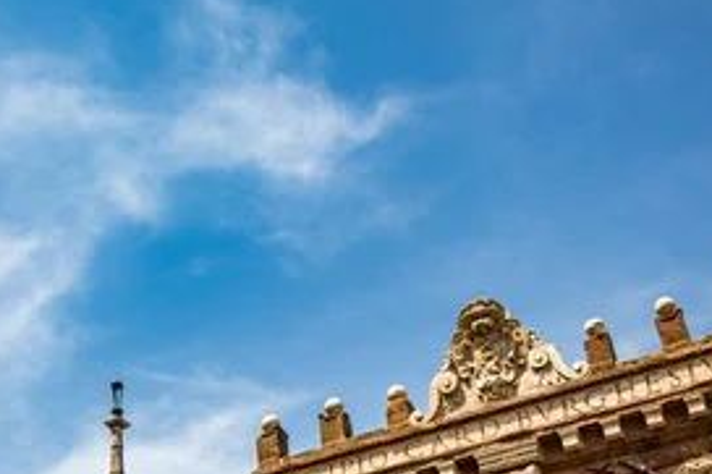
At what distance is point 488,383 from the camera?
16074mm

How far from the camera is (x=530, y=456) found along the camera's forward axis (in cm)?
1521

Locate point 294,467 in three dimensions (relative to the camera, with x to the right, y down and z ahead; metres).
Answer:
(-0.83, 3.17, 16.46)

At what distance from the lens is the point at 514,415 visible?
51.1 feet

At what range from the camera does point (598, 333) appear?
15867mm

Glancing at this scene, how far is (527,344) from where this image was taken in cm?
1628

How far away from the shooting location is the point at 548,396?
1548 cm

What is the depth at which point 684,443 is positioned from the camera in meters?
14.8

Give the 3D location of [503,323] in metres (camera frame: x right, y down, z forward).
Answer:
(1.96, 1.18, 16.61)

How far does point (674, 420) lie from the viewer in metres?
14.8

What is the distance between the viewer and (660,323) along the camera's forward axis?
15508mm
